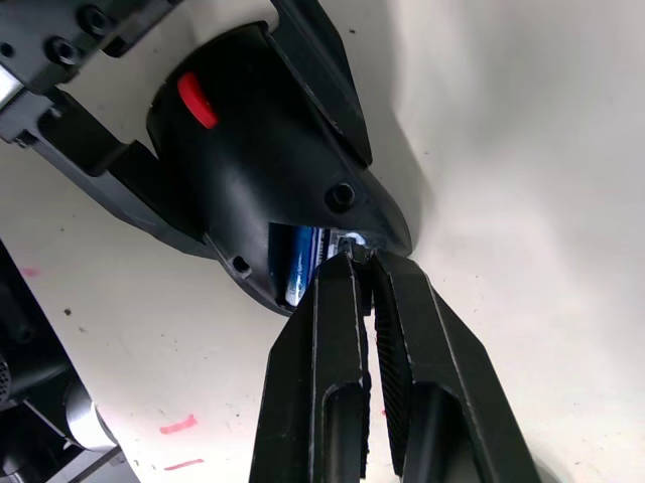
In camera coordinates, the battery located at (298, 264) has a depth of 0.125 m.
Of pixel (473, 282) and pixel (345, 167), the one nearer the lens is pixel (345, 167).
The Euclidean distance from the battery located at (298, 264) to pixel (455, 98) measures 0.072 m.
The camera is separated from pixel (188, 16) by 0.135 m.
